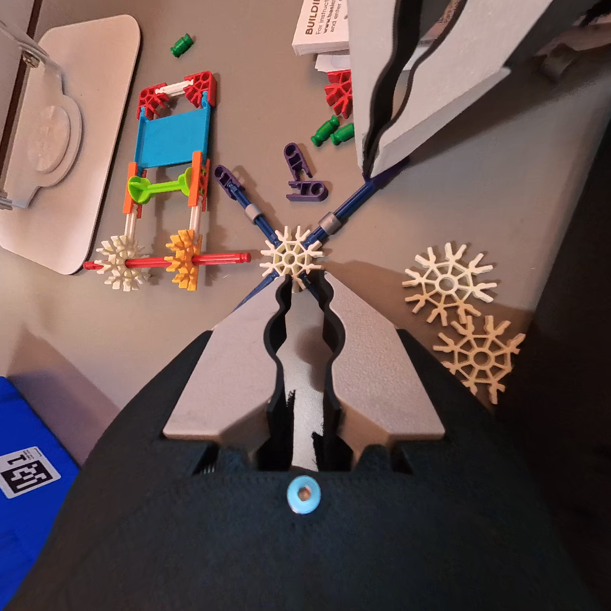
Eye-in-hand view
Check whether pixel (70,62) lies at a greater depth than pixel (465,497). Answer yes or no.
Yes.

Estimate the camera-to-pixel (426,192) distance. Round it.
0.14 meters.

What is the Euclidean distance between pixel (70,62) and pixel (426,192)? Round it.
0.35 meters.

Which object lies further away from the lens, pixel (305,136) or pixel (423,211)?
Pixel (305,136).

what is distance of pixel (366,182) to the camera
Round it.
0.14 meters.

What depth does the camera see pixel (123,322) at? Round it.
0.22 meters.

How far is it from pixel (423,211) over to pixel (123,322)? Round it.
0.23 meters.

